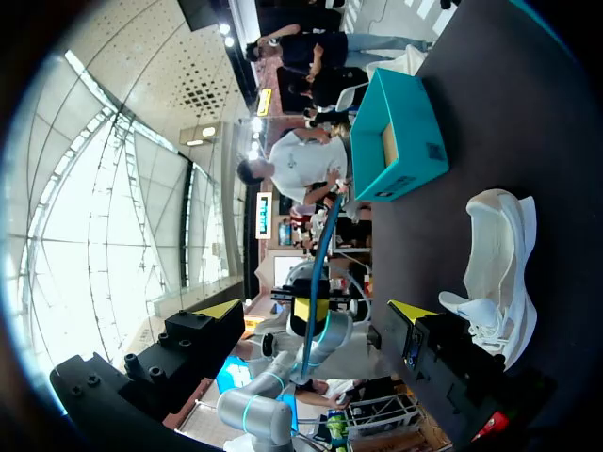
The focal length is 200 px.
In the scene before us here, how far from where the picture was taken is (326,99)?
1.693 meters

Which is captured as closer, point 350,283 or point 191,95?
point 350,283

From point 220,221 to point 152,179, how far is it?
2.962 meters

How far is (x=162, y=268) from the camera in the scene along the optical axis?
4064 millimetres

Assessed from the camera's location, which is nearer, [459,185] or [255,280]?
[459,185]

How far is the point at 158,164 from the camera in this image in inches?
152.82

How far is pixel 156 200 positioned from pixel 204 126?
2807mm

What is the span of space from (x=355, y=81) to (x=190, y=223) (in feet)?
18.924

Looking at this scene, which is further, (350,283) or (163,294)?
(163,294)

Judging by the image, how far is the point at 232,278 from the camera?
6.958 meters

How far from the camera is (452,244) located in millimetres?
367

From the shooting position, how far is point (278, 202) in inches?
281.04

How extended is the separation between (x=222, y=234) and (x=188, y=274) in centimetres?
197.3

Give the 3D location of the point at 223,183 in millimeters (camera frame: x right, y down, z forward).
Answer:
(-3067, -1627, 6028)

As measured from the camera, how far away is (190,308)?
474.9cm

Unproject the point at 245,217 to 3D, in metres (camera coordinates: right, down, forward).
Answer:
(-2.631, -0.550, 7.164)

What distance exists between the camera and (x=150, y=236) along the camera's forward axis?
12.188ft
